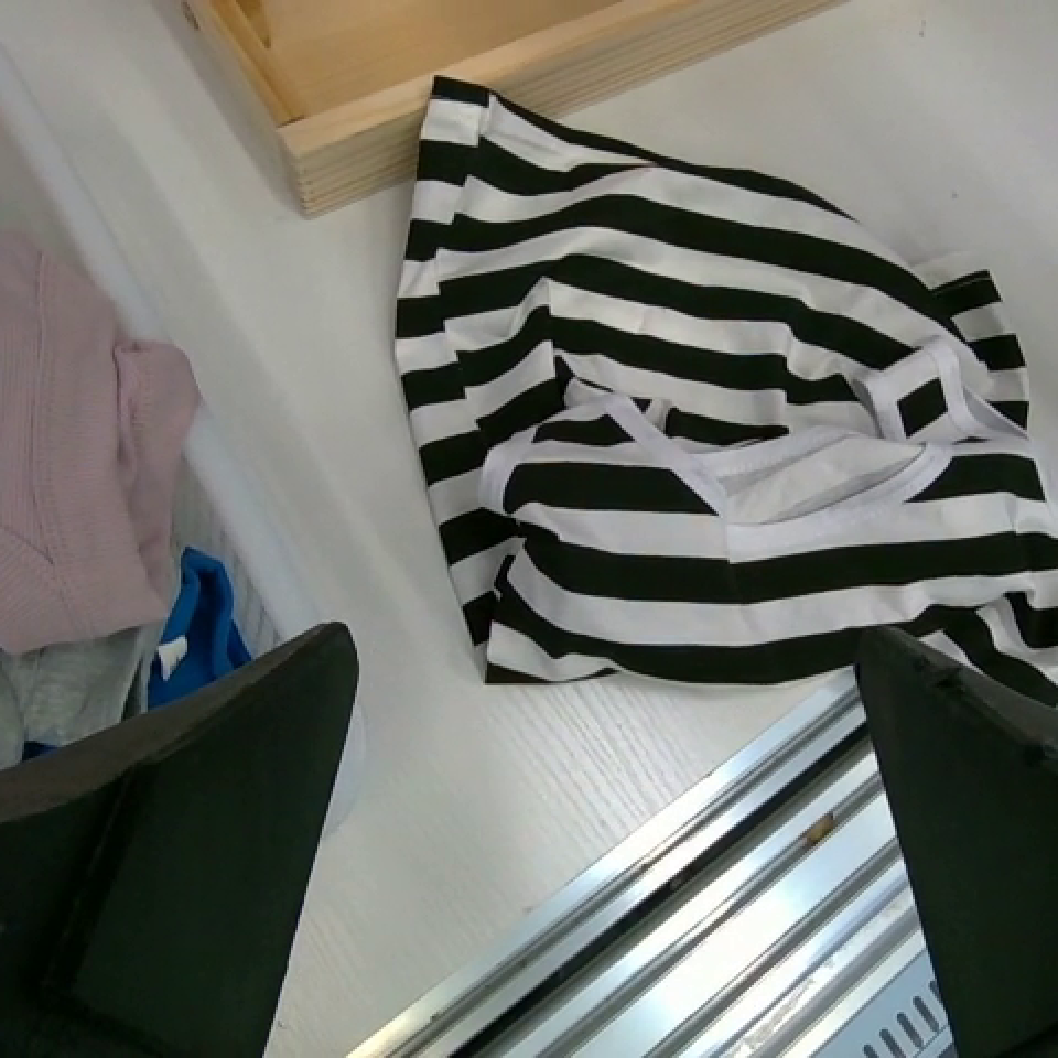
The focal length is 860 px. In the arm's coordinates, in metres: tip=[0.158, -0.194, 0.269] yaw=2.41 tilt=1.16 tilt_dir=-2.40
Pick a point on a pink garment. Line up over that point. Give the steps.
Pink garment: at (51, 419)
Spot straight below the gripper: (497, 732)
Offset right in the picture: about -0.148 m
Offset up in the picture: about 0.081 m
Picture right, in the arm's axes = (cos(yaw), sin(yaw)) = (cos(2.41), sin(2.41)) = (-0.744, 0.668)
Picture up, in the arm's axes = (-sin(yaw), cos(yaw)) = (-0.668, -0.744)
Move = offset right * picture right + offset up * picture up = -0.148 * (-0.744, 0.668) + 0.081 * (-0.668, -0.744) = (0.056, -0.159) m
Target = tip + move = (0.158, -0.194) + (0.056, -0.159) = (0.214, -0.353) m
Distance to move = sqrt(0.056^2 + (-0.159)^2) = 0.169 m
Already lined up (within 0.02 m)? 0.169 >= 0.02, so no
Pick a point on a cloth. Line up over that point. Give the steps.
Cloth: at (580, 263)
Spot straight below the gripper: (497, 732)
Offset right in the picture: about 0.031 m
Offset up in the picture: about 0.240 m
Picture right, in the arm's axes = (cos(yaw), sin(yaw)) = (cos(2.41), sin(2.41)) = (-0.744, 0.668)
Picture up, in the arm's axes = (-sin(yaw), cos(yaw)) = (-0.668, -0.744)
Move = offset right * picture right + offset up * picture up = 0.031 * (-0.744, 0.668) + 0.240 * (-0.668, -0.744) = (-0.183, -0.158) m
Target = tip + move = (0.158, -0.194) + (-0.183, -0.158) = (-0.025, -0.352) m
Distance to move = sqrt((-0.183)^2 + (-0.158)^2) = 0.242 m
Already lined up (within 0.02 m)? 0.242 >= 0.02, so no
